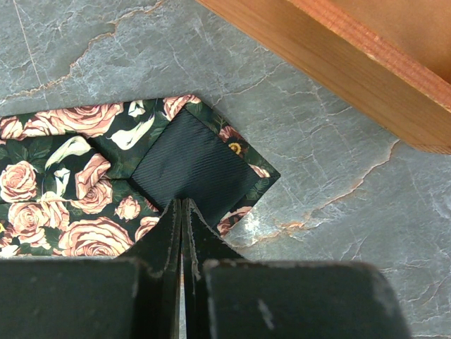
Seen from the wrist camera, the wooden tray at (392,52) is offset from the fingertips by 6.6 cm to the right.
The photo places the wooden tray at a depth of 9.4 cm.
